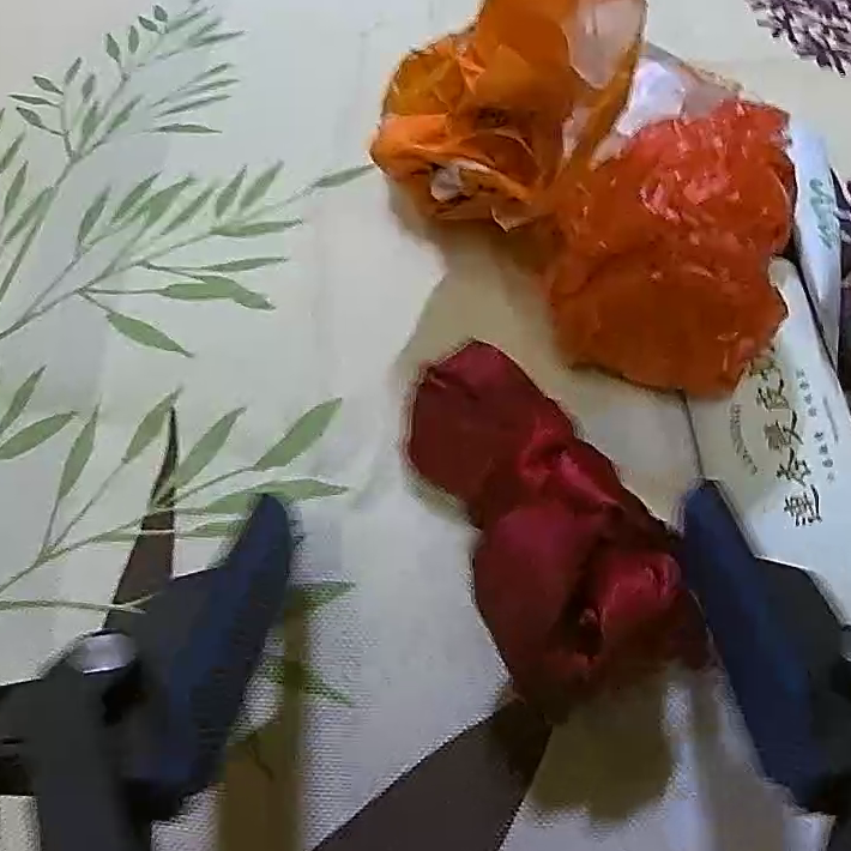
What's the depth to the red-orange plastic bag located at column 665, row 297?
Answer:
5.1 inches.
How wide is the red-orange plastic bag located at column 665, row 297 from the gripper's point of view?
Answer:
Approximately 1.7 inches.
